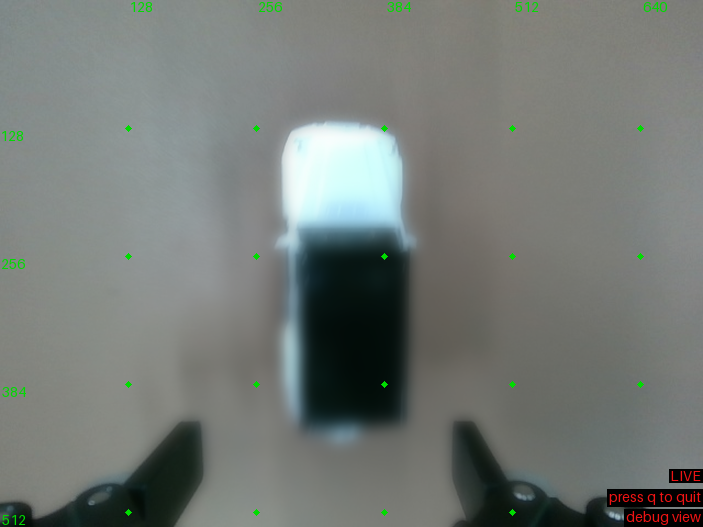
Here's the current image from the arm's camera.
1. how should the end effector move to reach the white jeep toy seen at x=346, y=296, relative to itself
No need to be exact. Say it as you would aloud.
one centimetre to the right, five centimetres up and two centimetres back
